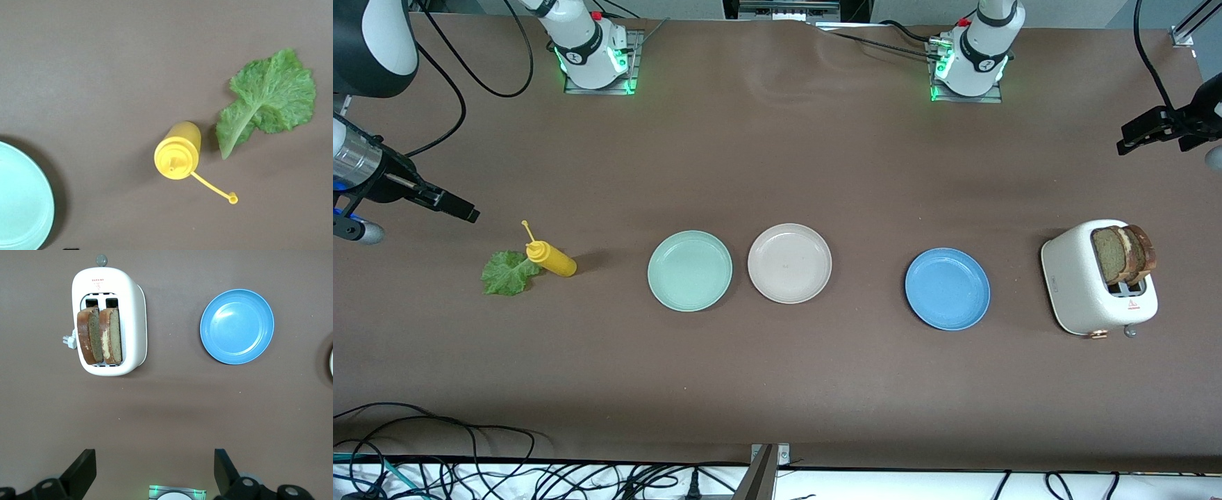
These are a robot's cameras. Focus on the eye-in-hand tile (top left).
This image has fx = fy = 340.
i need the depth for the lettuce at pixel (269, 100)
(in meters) 0.458 m
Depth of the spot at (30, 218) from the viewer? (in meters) 0.540 m
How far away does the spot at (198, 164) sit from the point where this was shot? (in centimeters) 50.6 cm
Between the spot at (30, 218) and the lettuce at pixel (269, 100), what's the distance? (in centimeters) 39.9 cm
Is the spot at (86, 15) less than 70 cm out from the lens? yes
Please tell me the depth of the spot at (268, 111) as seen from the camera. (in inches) 18.4 in
